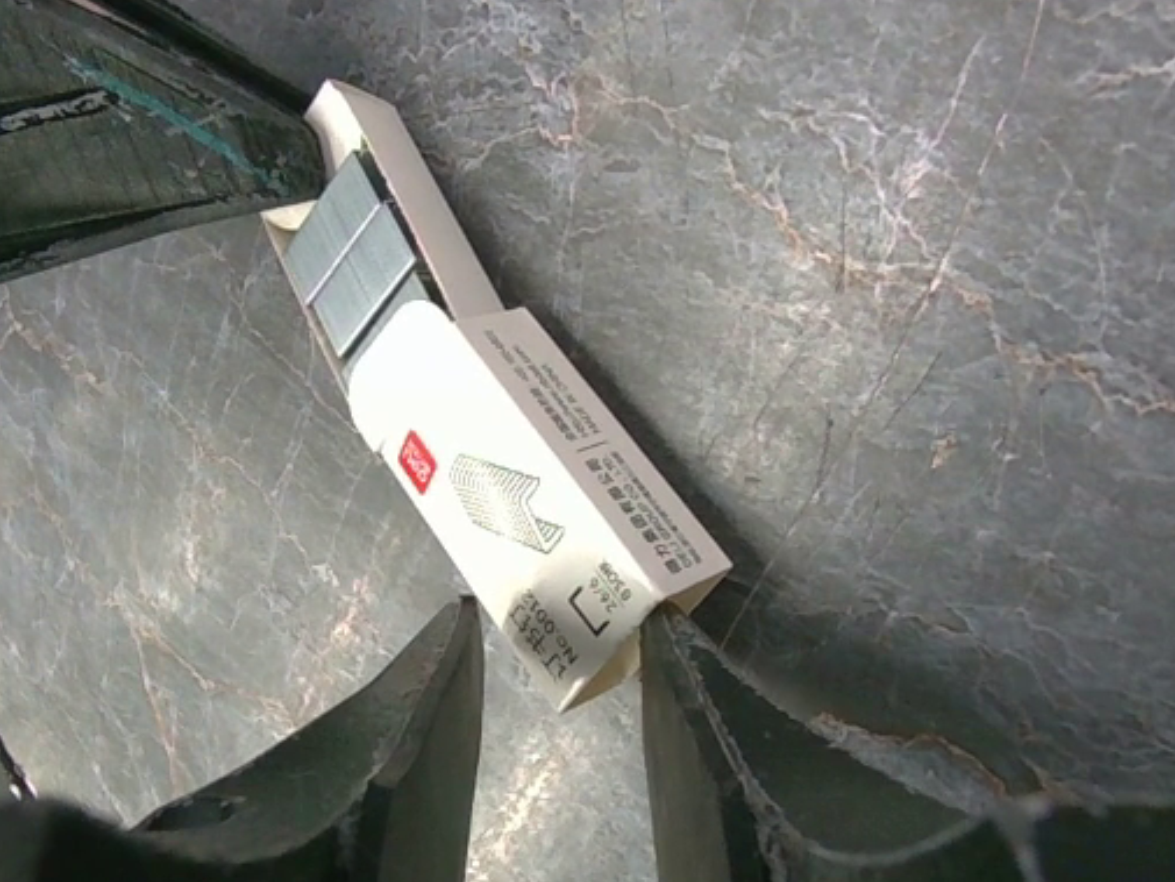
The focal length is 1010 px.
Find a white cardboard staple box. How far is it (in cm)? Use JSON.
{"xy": [571, 534], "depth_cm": 14.3}
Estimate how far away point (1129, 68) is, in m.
0.11
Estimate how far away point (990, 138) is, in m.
0.12
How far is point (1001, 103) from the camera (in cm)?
11.8
